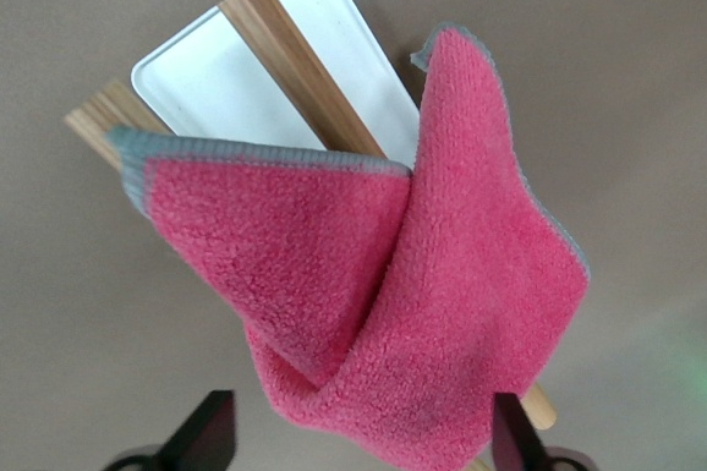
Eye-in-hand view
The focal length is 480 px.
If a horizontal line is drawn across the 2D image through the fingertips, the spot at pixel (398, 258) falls above it.
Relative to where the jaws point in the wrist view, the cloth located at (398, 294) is 4.2 cm up.
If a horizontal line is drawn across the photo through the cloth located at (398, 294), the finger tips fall below it.
